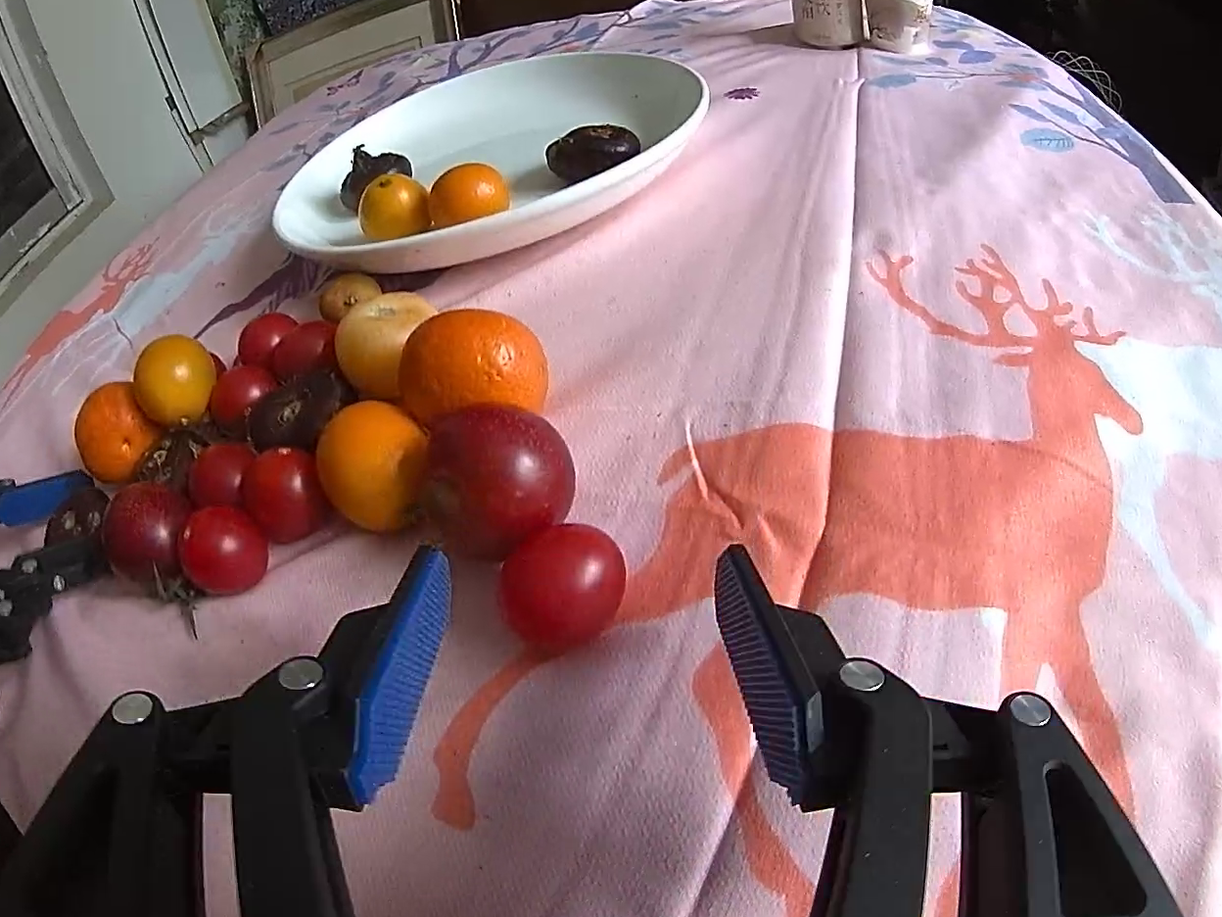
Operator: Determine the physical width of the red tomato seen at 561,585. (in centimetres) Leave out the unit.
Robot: 3.0
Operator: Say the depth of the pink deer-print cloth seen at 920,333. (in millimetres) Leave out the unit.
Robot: 184
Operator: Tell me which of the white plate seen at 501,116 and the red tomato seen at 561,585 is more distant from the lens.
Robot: white plate
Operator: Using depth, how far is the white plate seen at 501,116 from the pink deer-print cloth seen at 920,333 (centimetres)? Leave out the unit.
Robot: 32.4
